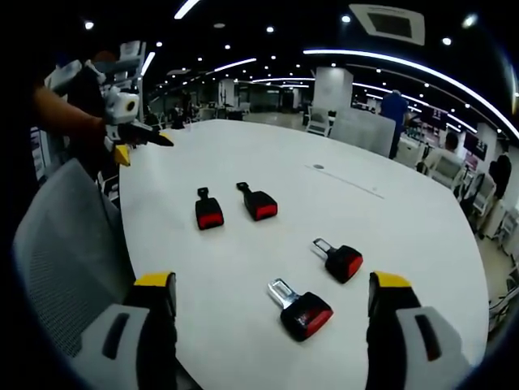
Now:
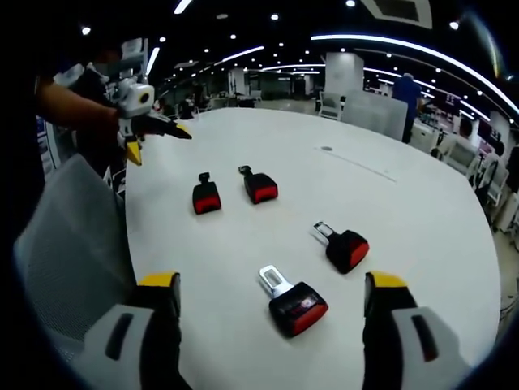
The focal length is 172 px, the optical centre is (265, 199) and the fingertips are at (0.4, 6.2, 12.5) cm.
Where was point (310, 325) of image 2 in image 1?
[318, 329]
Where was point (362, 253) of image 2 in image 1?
[357, 265]
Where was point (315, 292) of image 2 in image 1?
[322, 300]
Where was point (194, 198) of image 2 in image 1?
[197, 214]
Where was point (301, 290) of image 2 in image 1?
[308, 299]
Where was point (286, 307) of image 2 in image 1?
[298, 314]
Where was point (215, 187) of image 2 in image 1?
[217, 203]
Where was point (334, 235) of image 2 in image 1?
[332, 250]
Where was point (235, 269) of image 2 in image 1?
[244, 283]
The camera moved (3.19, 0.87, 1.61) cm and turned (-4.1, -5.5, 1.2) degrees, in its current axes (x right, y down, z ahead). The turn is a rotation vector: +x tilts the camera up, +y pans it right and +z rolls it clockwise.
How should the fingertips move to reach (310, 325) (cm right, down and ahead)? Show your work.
Same point in image 1: (318, 329)
Lens distortion: too large to triangulate
Depth by eye ≈ 13.1 cm
Right of the camera ≈ 4.4 cm
Down from the camera ≈ 12.3 cm
Offset = (right, down, depth) - fingertips = (4.4, 12.3, 13.1) - (0.4, 6.2, 12.5) = (4.0, 6.1, 0.6) cm
Between the fingers? no
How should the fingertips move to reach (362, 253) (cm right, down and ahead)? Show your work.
Same point in image 1: (357, 265)
Lens distortion: too large to triangulate
Depth by eye ≈ 18.4 cm
Right of the camera ≈ 12.1 cm
Down from the camera ≈ 6.7 cm
Offset = (right, down, depth) - fingertips = (12.1, 6.7, 18.4) - (0.4, 6.2, 12.5) = (11.7, 0.5, 5.9) cm
Between the fingers? no
